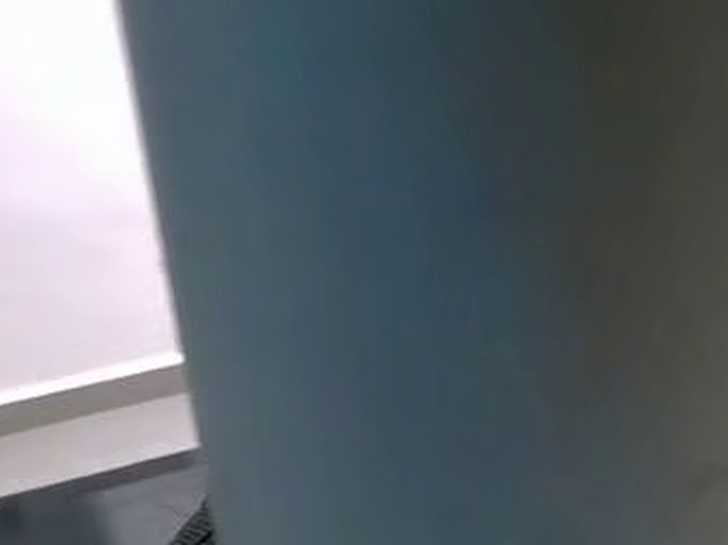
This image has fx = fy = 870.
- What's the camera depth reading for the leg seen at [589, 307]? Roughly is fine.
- Roughly 4 centimeters.
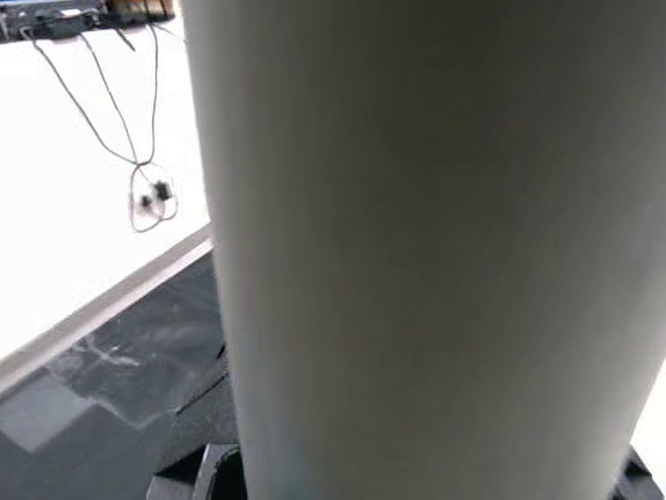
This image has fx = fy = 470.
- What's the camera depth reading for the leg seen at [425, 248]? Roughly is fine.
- Roughly 4 centimeters.
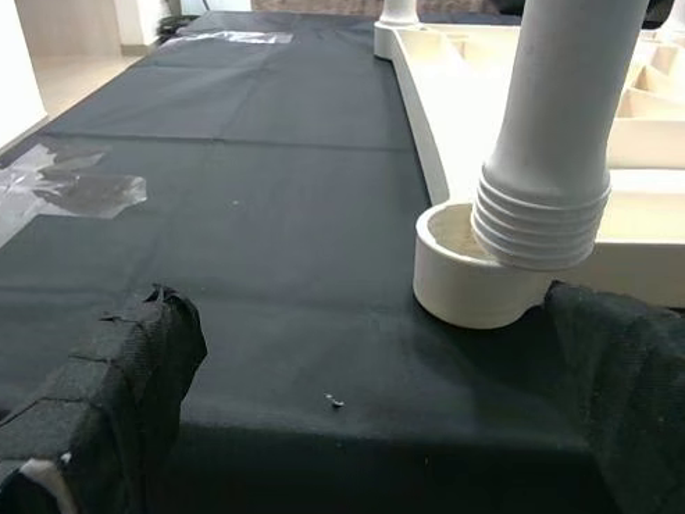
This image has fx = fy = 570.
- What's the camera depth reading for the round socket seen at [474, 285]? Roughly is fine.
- Roughly 22 centimeters.
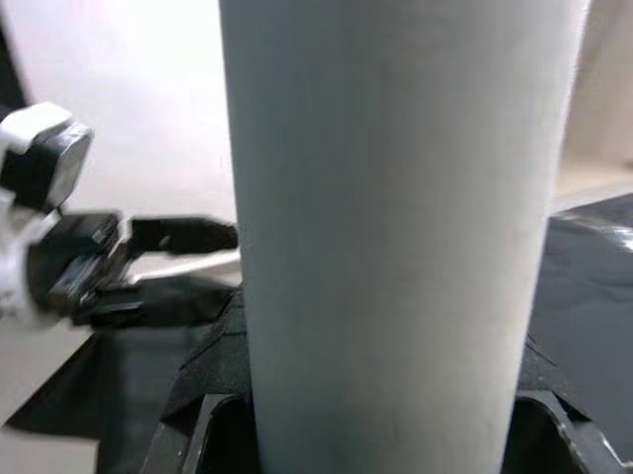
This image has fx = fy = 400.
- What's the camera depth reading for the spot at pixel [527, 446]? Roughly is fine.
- Roughly 6 centimeters.
